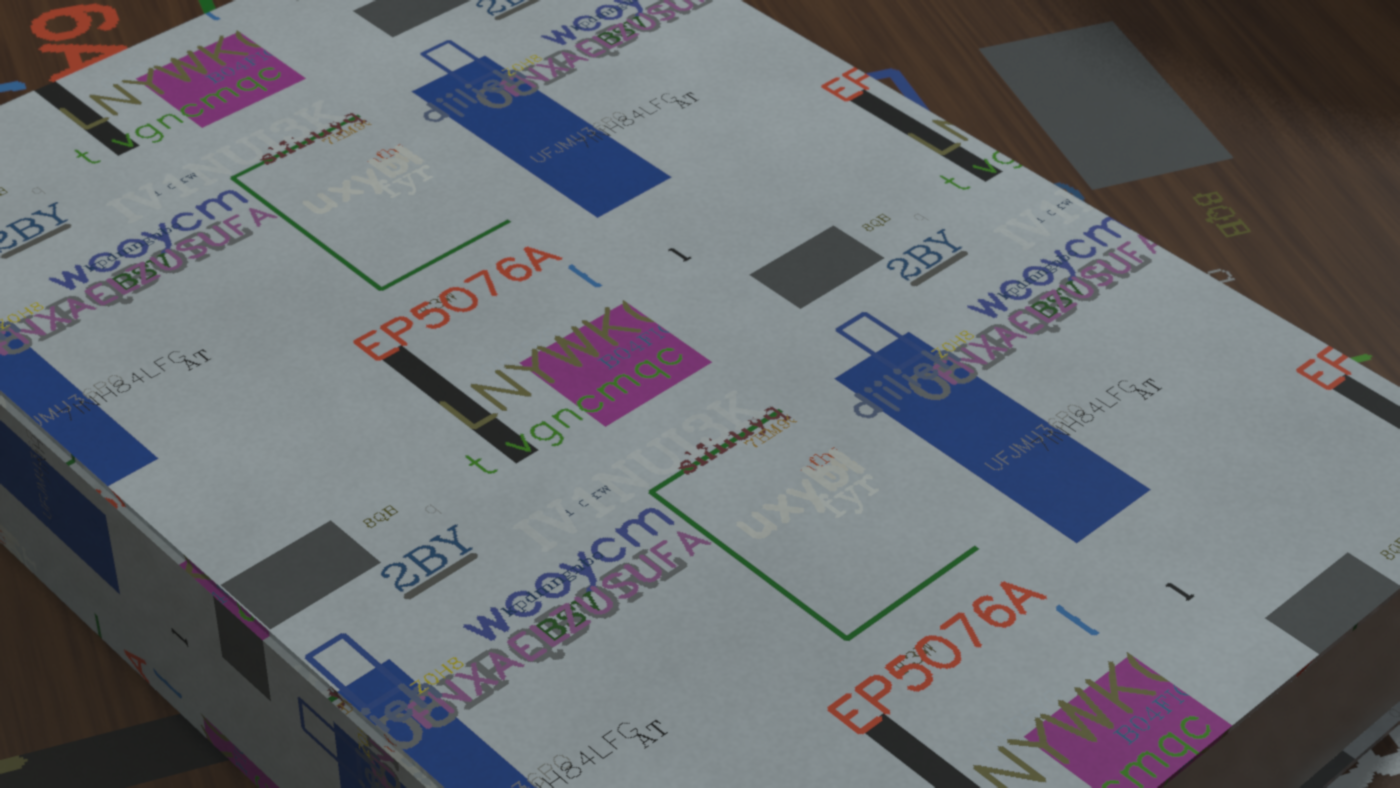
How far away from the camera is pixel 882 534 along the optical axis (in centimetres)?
32.9

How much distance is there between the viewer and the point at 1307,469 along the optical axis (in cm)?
34.0

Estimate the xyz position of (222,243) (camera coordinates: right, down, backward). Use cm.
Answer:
(-6.7, -2.1, -37.1)

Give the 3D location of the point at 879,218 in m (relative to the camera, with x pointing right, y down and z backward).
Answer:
(0.026, -0.025, -0.378)

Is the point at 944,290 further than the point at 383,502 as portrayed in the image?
Yes

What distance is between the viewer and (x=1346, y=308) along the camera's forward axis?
0.416 metres

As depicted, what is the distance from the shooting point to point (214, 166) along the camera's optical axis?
0.384 metres

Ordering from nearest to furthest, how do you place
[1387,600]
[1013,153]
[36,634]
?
[1387,600] → [36,634] → [1013,153]

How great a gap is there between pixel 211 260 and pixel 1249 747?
15.5cm

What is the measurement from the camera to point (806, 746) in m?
0.303

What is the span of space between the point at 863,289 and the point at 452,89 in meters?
0.076

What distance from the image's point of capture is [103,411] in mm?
344

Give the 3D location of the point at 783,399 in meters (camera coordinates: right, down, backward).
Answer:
(0.011, 0.001, -0.348)

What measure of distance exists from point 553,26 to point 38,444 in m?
0.114

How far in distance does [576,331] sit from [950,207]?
0.060m

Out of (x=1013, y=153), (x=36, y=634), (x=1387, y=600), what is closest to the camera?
(x=1387, y=600)

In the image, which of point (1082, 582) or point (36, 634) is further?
point (36, 634)

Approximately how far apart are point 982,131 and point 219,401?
0.159 m

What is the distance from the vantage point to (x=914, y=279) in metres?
0.367

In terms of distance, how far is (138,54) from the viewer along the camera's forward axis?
0.406m

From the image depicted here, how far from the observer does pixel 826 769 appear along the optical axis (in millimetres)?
301
